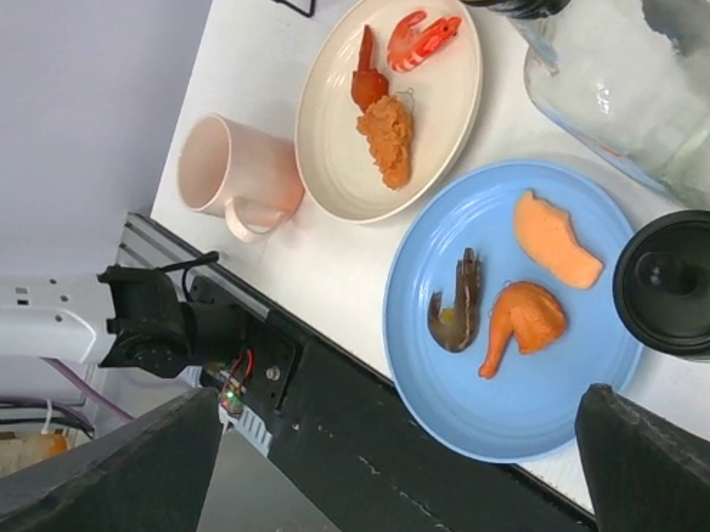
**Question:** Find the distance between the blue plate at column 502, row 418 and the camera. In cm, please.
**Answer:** Roughly 42cm.

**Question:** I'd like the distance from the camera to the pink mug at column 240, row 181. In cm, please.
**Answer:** Somewhere near 53cm.

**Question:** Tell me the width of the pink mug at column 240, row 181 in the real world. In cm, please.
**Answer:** About 12cm across.

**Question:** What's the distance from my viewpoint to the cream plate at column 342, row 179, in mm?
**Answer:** Close to 547mm.

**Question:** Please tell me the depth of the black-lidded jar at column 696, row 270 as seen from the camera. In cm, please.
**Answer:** Close to 25cm.

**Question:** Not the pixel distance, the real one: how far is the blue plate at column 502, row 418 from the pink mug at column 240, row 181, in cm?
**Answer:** 30cm or so.

